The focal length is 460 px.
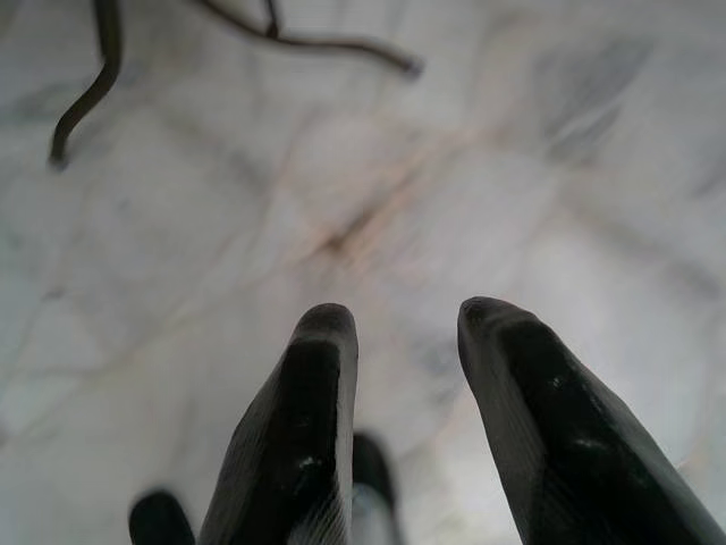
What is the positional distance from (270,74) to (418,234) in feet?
1.312

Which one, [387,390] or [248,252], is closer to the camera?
[387,390]

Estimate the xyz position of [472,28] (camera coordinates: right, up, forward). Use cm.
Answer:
(18.9, 41.8, 78.7)

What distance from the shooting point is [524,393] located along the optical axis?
66 millimetres

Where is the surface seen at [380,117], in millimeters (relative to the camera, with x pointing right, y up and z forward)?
(29, 254, 759)

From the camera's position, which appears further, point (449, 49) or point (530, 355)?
point (449, 49)

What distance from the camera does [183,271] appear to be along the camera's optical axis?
0.747m

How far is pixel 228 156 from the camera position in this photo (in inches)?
30.81

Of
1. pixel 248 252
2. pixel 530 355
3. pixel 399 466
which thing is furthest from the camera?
pixel 248 252

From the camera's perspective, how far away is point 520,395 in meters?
0.067

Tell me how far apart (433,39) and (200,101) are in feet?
1.394

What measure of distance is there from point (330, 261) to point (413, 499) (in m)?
0.340

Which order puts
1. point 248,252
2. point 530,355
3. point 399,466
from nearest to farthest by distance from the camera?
point 530,355 → point 399,466 → point 248,252

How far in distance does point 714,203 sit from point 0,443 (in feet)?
3.873

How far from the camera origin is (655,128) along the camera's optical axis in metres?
0.752

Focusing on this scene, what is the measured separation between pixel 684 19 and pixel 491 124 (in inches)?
15.49

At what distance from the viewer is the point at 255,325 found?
2.222ft

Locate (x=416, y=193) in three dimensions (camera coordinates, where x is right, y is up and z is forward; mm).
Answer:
(83, 118, 707)

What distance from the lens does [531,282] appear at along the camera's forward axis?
65.2 centimetres

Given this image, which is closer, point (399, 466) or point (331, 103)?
point (399, 466)

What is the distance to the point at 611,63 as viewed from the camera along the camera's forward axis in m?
0.768

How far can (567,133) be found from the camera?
74.1cm

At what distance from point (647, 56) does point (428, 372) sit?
25.83 inches
